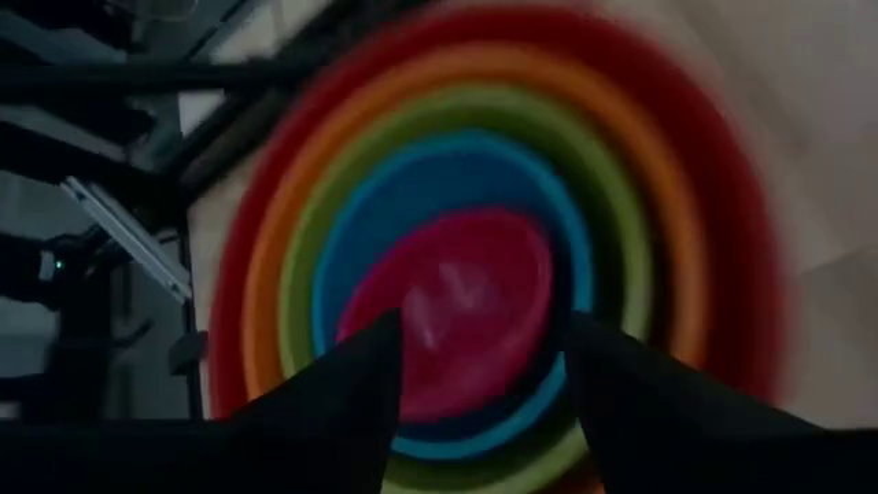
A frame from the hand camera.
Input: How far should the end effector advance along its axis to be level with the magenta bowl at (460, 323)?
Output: Roughly 7.8cm ahead of the tips.
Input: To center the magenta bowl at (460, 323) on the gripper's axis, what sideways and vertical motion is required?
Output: Move the gripper 0.3cm left and 4.5cm down.
